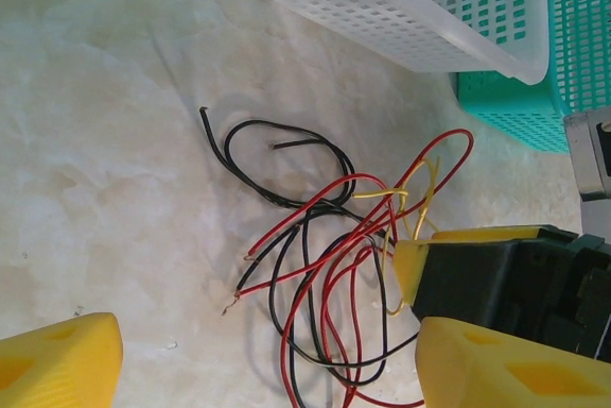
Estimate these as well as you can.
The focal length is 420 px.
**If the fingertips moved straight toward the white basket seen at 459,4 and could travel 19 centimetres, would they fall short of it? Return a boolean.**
true

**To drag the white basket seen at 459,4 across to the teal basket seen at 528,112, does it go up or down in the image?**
down

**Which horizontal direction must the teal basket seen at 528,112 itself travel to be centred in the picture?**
left

